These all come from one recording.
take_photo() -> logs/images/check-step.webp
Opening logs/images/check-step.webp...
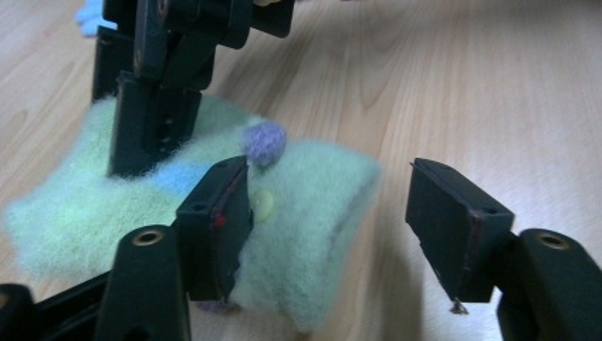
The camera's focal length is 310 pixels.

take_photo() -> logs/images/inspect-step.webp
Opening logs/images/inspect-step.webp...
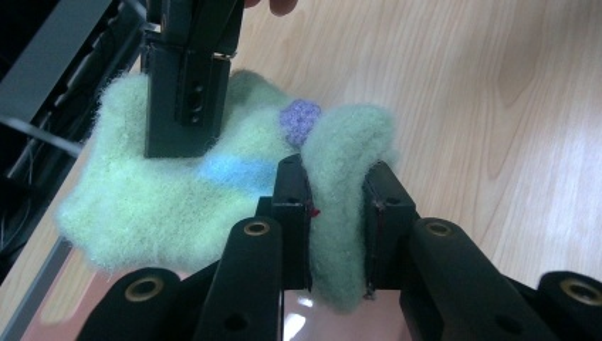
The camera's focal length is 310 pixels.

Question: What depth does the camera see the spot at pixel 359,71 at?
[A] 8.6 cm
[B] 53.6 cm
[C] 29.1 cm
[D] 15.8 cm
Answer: C

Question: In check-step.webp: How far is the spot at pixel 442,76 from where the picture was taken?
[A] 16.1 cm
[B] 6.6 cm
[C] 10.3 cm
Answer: A

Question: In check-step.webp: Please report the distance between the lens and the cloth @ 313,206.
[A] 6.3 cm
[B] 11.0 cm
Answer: B

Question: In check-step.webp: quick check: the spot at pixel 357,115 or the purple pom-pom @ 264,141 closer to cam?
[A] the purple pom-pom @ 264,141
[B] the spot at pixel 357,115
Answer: A

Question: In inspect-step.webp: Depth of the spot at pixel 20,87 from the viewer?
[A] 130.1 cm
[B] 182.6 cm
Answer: A

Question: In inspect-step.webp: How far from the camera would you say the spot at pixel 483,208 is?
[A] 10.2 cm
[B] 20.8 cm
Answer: B

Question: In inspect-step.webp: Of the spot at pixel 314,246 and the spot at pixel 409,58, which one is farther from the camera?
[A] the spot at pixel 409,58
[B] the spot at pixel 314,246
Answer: A

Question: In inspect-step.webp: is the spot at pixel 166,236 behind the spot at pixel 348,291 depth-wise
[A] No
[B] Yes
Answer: B

